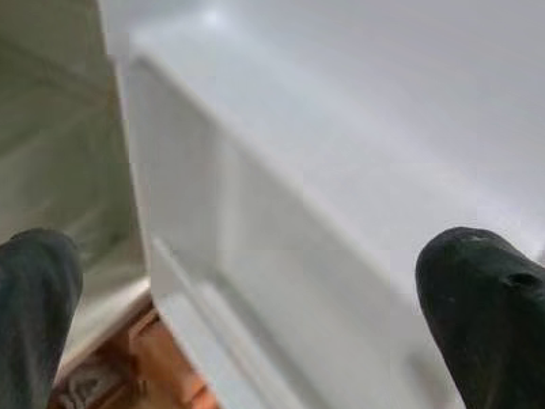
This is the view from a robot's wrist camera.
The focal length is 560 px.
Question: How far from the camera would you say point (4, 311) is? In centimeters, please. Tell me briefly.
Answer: 6.6 cm, roughly.

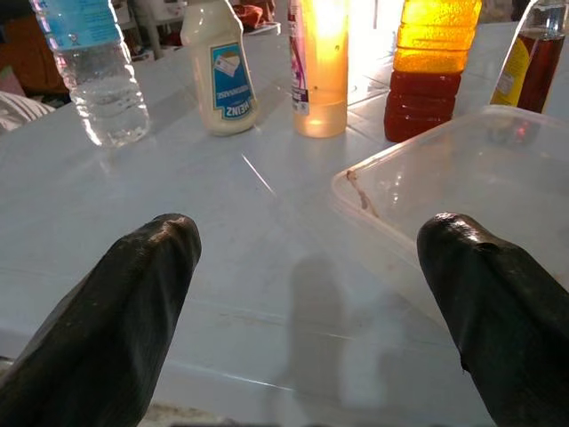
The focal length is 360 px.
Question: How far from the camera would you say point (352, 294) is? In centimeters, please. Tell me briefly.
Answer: 19.8 cm, roughly.

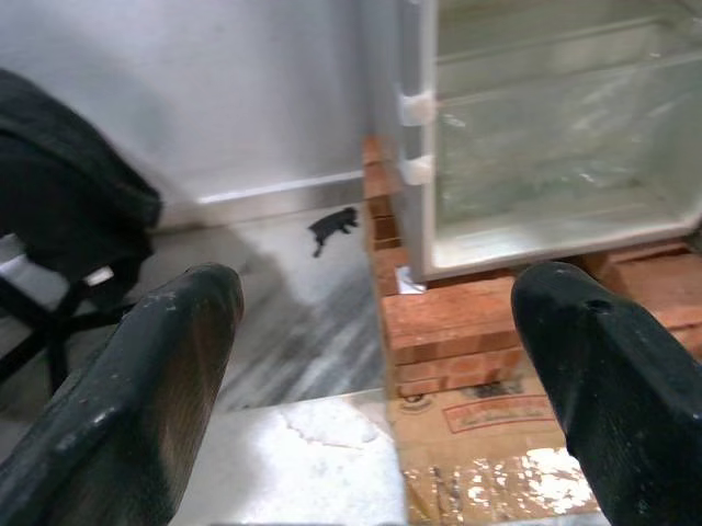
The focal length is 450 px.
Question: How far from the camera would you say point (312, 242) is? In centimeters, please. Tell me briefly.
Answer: 103.8 cm, roughly.

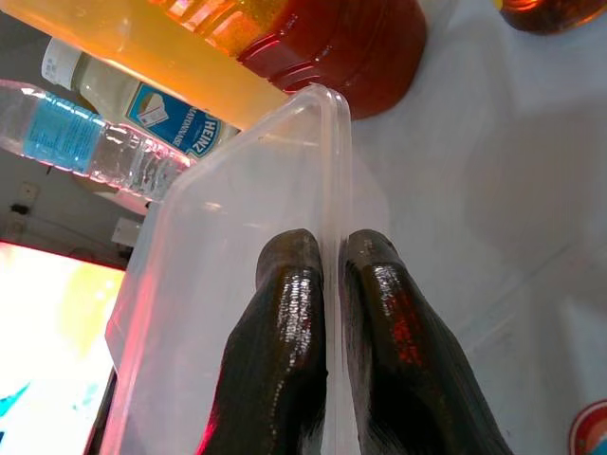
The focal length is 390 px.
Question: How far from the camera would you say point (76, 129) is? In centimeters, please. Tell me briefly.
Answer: 34.6 cm, roughly.

